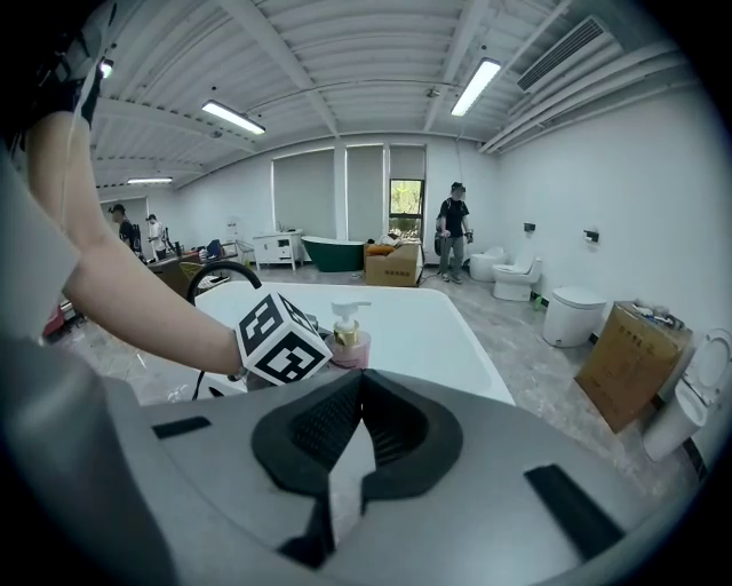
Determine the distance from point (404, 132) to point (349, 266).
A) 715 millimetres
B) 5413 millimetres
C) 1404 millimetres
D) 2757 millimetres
D
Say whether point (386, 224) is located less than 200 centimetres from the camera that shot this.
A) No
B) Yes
A
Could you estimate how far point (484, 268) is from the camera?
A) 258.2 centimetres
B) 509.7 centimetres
A
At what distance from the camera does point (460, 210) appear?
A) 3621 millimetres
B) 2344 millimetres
B
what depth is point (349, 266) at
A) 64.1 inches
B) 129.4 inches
B
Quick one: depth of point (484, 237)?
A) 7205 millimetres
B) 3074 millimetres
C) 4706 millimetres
B
